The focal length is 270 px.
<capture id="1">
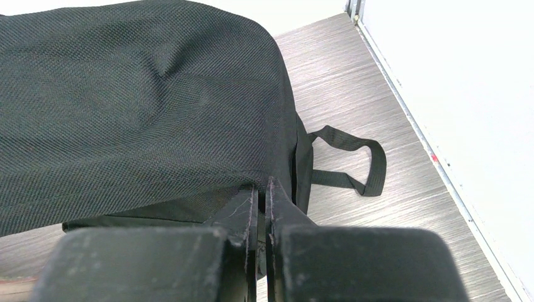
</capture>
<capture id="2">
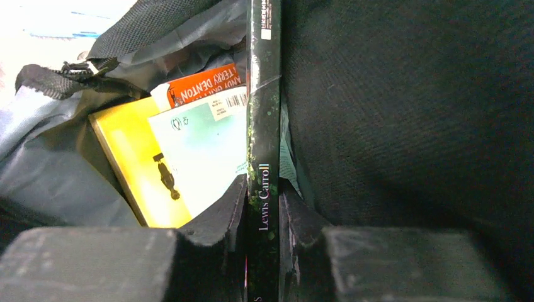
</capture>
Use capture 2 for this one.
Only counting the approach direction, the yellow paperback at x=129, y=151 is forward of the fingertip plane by 3.2 inches.
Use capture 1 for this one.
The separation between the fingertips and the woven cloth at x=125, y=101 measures 3.2 inches.
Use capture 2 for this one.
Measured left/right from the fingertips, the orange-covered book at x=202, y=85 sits 2.5 inches to the left.
